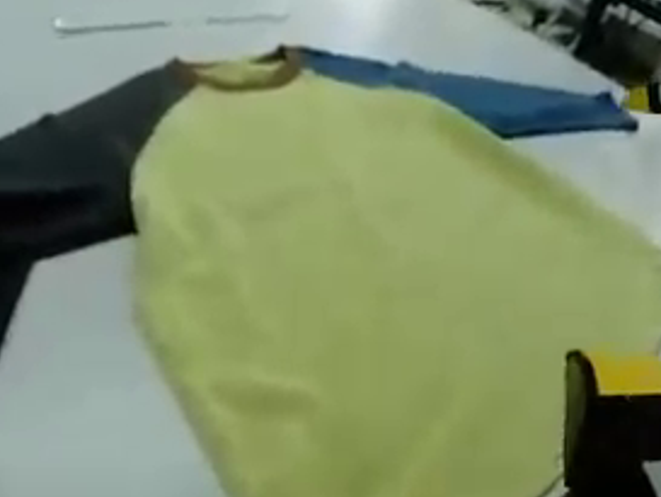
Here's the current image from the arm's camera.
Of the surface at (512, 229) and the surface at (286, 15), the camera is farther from the surface at (286, 15).
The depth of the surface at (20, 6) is 50.4 cm.
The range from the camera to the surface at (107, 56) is 43.6 cm.
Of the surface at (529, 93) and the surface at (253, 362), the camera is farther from the surface at (529, 93).
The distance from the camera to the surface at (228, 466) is 19.2 cm.
